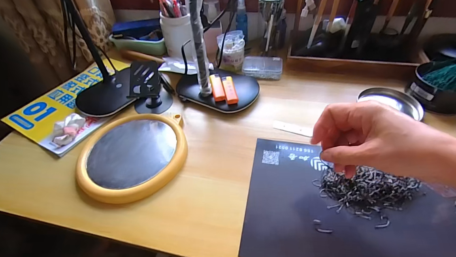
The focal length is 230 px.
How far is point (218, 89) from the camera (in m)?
0.49
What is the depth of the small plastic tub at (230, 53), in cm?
56.3
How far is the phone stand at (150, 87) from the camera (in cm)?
49.5
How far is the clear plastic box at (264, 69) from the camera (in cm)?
56.7
